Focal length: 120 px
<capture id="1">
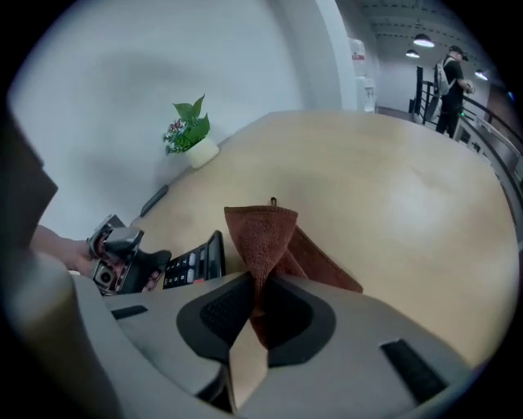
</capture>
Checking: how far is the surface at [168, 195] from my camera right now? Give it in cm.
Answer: 38.8 centimetres
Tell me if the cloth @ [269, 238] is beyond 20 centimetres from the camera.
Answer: nope
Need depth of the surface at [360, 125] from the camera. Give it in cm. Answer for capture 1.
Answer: 24.5 centimetres
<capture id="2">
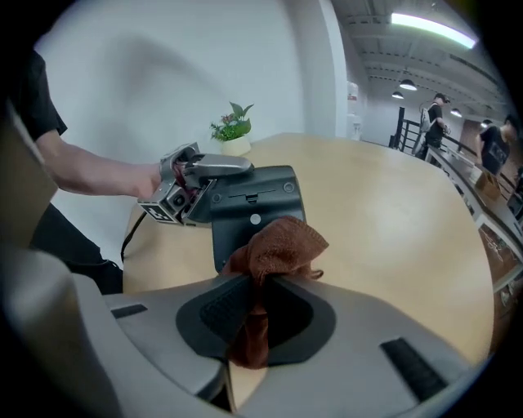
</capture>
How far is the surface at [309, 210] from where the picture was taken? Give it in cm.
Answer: 21.2 centimetres
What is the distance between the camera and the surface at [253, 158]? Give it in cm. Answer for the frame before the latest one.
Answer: 30.6 centimetres
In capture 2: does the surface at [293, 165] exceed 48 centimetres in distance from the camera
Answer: nope
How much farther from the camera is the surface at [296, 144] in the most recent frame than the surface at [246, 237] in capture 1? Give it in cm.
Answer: 42.4 centimetres
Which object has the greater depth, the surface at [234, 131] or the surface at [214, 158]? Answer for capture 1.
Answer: the surface at [234, 131]
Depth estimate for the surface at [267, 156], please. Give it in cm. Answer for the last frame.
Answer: 46.0 centimetres
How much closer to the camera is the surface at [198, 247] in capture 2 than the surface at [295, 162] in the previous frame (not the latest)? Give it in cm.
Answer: 4.4 centimetres
